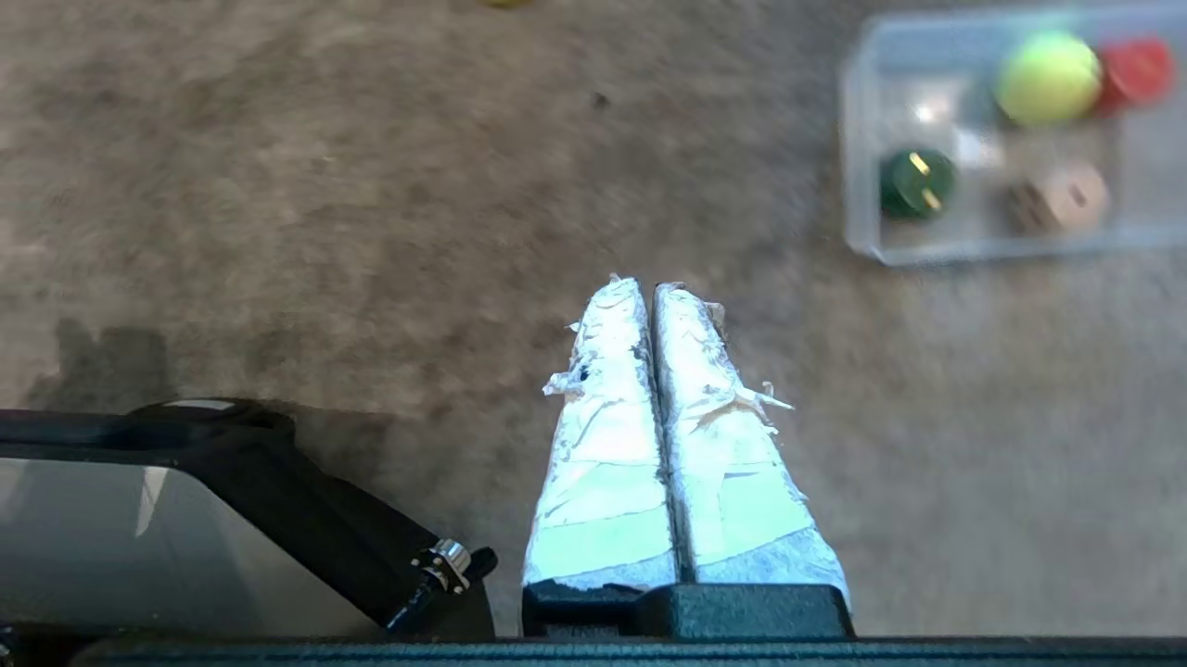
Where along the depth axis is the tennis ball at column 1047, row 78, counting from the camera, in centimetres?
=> 46.7 centimetres
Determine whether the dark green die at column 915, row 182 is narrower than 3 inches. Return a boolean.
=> true
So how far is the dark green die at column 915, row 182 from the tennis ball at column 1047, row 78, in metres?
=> 0.129 metres
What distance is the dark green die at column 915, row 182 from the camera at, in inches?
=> 18.7 inches
